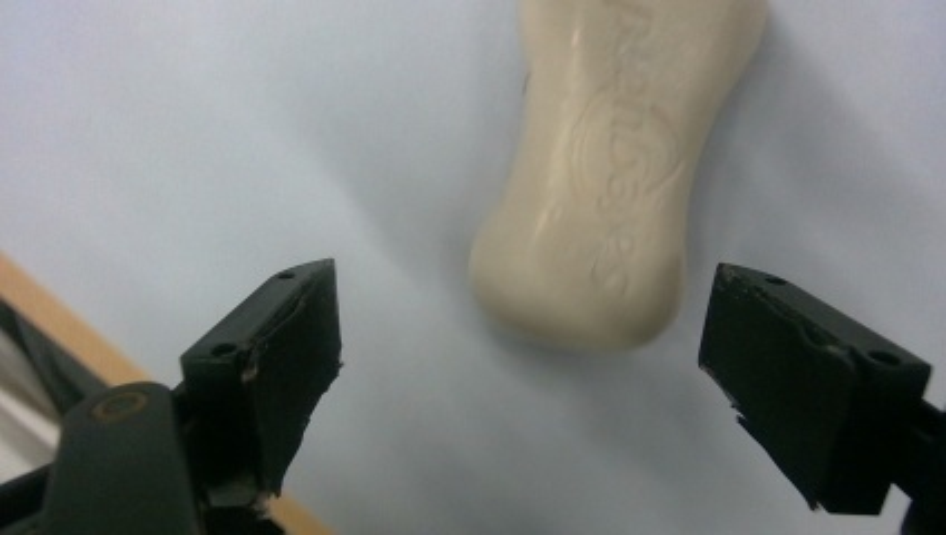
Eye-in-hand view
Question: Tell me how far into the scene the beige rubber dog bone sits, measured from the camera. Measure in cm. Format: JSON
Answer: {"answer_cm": 10.1}

